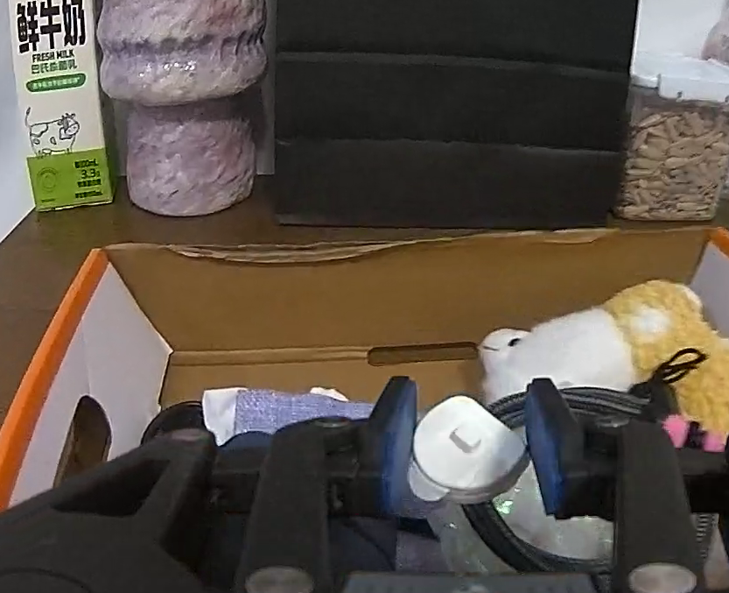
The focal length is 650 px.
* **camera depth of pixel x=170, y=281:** 31.7 cm
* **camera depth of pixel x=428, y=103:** 44.5 cm
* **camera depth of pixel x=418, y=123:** 45.2 cm
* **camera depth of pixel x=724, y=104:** 43.4 cm
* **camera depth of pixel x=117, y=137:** 52.1 cm
